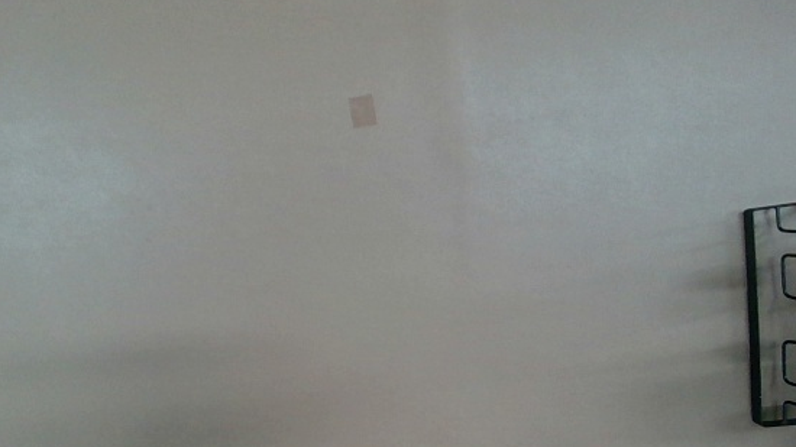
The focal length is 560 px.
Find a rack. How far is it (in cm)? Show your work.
Location: (782, 232)
Edge pixels: (780, 204), (780, 424)
Apparent size = 424 − 204 = 220 px
Physical size ≈ 22.7 cm
Depth = focal length × physical size / apparent size = 560 × 22.7 / 220 = 57.8 cm
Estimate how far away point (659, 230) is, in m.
0.560
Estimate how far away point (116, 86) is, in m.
0.552
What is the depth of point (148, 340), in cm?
58.1
